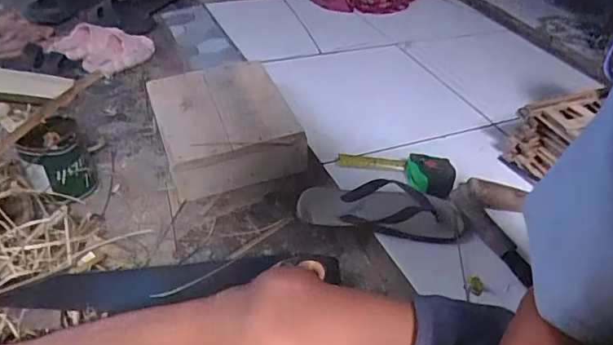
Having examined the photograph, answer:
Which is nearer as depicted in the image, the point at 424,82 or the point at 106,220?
the point at 106,220

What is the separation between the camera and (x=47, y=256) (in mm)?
649

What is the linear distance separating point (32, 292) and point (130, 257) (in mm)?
154

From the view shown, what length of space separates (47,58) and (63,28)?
0.094 m

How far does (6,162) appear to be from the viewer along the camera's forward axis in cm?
77.8

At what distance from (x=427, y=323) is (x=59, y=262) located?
1.622ft

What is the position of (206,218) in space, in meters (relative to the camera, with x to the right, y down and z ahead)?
(-0.162, 0.075, 0.795)

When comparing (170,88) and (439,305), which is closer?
(439,305)

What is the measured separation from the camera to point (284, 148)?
818 mm

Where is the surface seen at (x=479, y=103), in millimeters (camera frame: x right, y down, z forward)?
(516, -203, 1416)

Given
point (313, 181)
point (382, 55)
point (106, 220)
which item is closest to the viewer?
point (106, 220)

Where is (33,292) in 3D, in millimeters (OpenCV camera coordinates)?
(-321, 142, 581)

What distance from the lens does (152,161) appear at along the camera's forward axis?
3.028 ft

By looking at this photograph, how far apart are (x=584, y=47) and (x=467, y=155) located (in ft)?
1.899

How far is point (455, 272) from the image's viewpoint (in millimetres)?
665

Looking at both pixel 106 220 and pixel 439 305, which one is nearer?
pixel 439 305

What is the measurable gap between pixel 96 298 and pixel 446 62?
1.019m

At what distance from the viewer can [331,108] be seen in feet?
3.981

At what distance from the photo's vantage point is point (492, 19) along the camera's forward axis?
1249mm

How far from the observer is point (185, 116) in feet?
2.774

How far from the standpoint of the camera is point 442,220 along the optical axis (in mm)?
726

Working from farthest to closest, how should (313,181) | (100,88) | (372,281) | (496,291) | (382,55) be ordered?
(382,55), (100,88), (313,181), (372,281), (496,291)

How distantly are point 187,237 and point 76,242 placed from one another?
15.6cm
